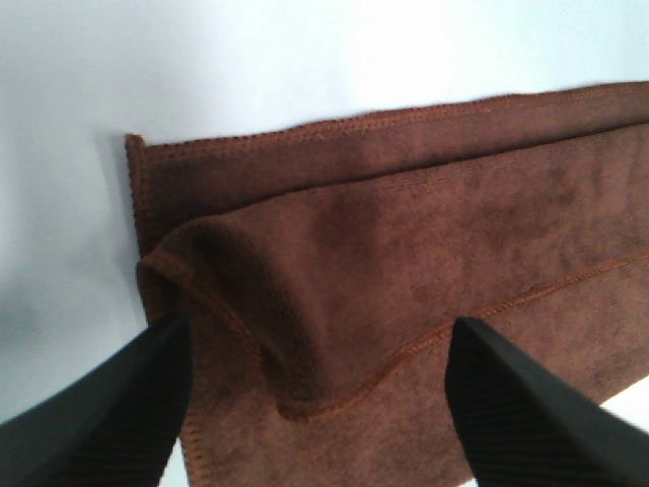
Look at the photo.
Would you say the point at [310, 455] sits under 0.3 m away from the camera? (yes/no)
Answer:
Yes
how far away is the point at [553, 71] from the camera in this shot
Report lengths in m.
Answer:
0.222
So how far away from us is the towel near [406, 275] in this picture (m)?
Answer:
0.189
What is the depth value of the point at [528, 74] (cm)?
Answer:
21.5
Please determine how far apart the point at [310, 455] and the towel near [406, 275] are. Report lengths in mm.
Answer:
72
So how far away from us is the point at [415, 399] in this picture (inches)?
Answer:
7.7
